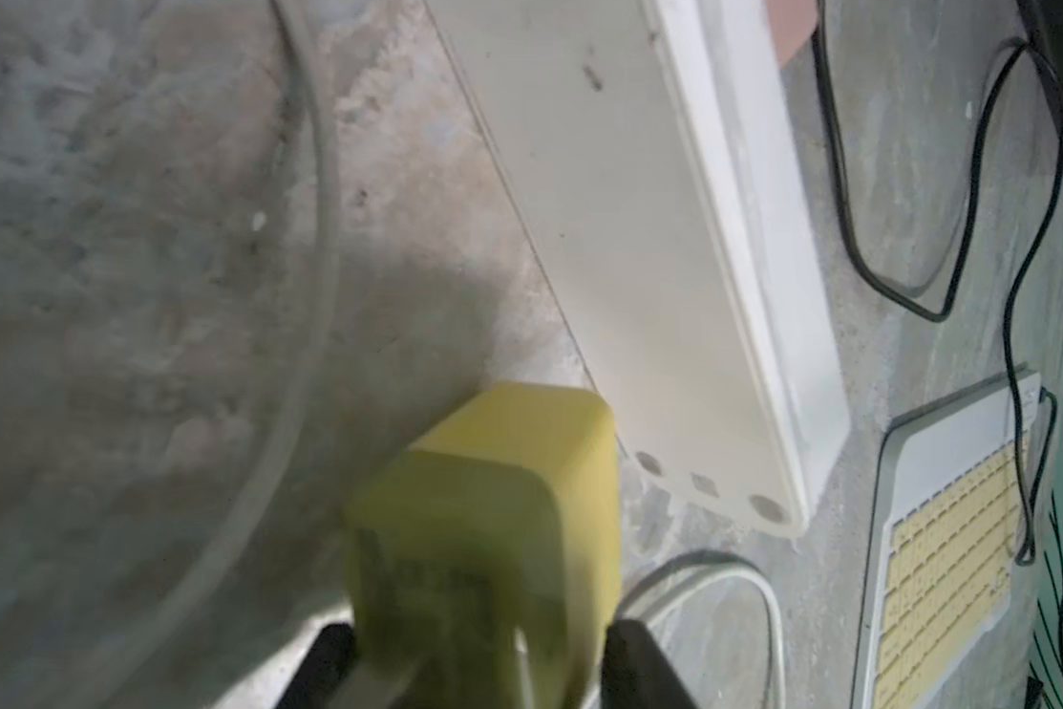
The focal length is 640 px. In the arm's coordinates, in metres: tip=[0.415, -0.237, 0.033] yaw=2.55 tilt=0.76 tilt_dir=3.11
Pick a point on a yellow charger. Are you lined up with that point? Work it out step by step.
Yellow charger: pixel (497, 497)
Spot straight below the gripper: (480, 651)
Error right in the image ≈ -0.003 m
Error up in the image ≈ 0.026 m
Image right, in the arm's axes = (cos(yaw), sin(yaw)) = (cos(2.55), sin(2.55)) = (-0.830, 0.558)
Image up, in the arm's axes = (-sin(yaw), cos(yaw)) = (-0.558, -0.830)
Move = error right · image right + error up · image up = -0.003 · (-0.830, 0.558) + 0.026 · (-0.558, -0.830) = (-0.012, -0.023) m
Goal = tip + move = (0.415, -0.237) + (-0.012, -0.023) = (0.403, -0.260) m
Length of the move = √((-0.012)² + (-0.023)²) = 0.026 m
Lined up (within 0.02 m)? 0.026 ≥ 0.02, so no
